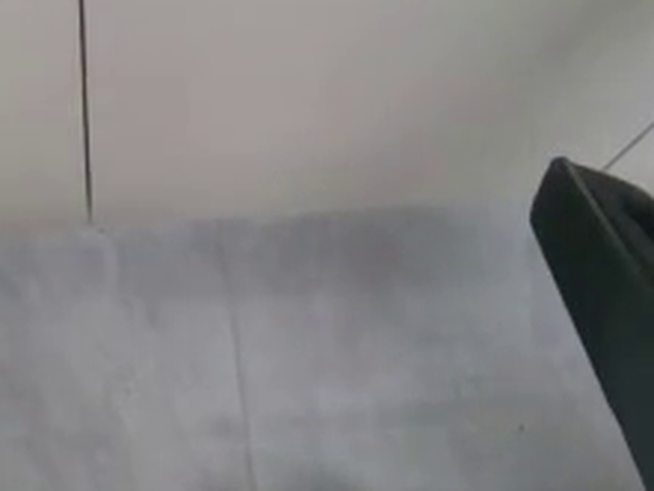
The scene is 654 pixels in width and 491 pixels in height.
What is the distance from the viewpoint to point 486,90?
0.603 metres

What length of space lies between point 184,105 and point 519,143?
0.810 feet

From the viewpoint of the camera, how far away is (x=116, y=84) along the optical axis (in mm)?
515

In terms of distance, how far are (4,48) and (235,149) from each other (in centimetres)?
19.9

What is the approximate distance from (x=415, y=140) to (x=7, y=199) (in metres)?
0.273

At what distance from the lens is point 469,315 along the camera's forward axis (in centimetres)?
86.8

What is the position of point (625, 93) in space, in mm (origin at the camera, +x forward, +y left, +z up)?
(640, -176, 93)

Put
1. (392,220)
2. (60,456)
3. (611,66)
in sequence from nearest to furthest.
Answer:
1. (611,66)
2. (60,456)
3. (392,220)

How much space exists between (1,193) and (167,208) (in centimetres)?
12.7

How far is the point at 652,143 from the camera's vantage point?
0.728 metres

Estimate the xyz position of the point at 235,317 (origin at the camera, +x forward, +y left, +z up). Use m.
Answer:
(0.821, 0.078, -0.061)

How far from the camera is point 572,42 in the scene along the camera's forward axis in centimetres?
56.5

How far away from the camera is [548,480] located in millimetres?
842

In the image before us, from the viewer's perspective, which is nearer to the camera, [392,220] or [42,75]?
[42,75]

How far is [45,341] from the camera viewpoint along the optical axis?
0.776m

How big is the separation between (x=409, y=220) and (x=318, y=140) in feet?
0.855

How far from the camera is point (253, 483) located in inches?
30.73

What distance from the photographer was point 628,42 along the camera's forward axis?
577mm

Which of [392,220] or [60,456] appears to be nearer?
[60,456]

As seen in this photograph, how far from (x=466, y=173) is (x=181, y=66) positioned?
0.277 metres

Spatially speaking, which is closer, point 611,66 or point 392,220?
point 611,66

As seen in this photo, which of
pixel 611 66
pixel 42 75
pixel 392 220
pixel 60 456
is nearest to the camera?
pixel 42 75

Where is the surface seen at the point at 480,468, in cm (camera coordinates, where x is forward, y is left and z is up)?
(83.1, -12.0, -18.1)
